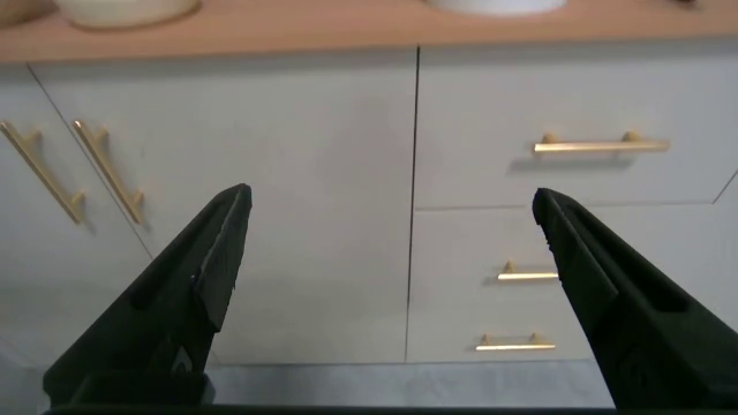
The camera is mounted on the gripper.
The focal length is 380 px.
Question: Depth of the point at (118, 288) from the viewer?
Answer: 563 millimeters

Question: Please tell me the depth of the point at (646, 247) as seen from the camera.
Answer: 495 millimeters

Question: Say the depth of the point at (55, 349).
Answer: 699 millimeters

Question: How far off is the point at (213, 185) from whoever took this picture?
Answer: 423 millimeters

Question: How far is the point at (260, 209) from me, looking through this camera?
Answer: 449 millimeters

